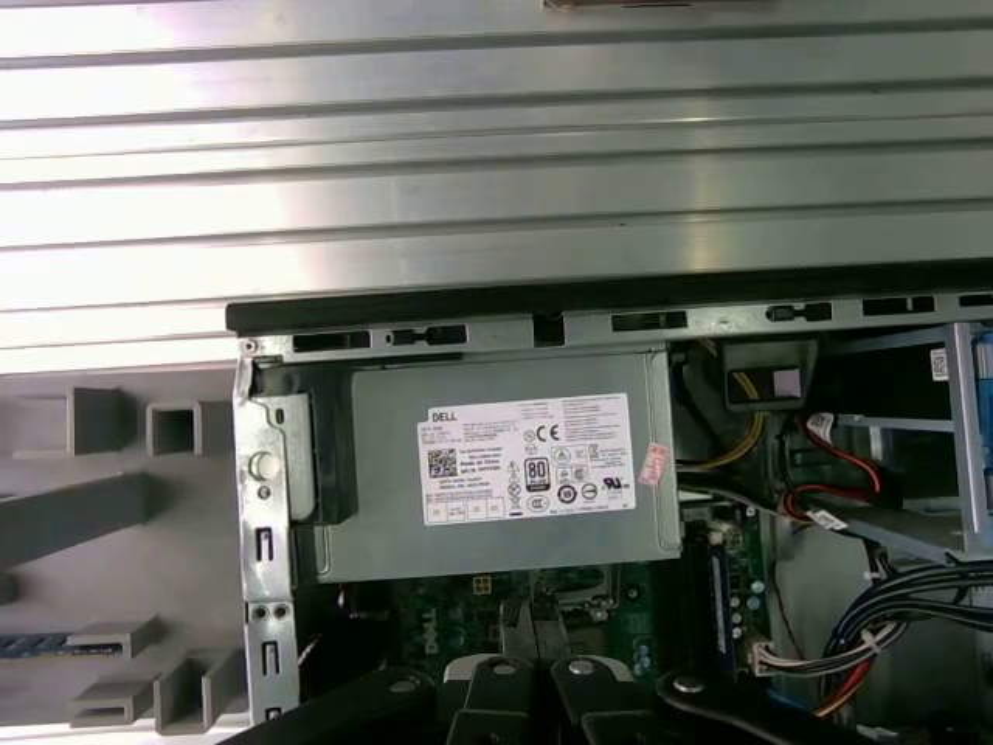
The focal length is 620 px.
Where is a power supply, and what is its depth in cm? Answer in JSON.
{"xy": [512, 466], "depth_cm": 22.4}
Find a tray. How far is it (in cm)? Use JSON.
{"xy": [95, 512], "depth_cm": 32.2}
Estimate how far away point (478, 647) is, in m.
0.350
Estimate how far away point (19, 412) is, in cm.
37.1
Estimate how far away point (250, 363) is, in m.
0.214
